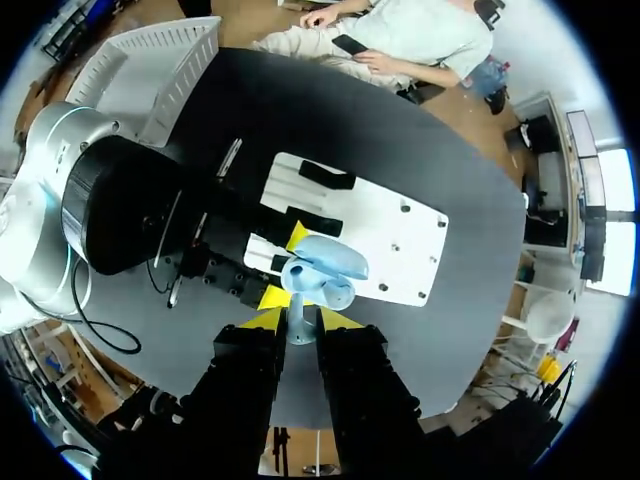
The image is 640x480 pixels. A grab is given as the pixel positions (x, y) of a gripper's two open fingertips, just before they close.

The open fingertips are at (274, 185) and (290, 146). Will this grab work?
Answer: No

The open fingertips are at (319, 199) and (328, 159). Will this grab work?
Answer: Yes

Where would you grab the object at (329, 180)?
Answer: [[319, 193], [328, 164]]

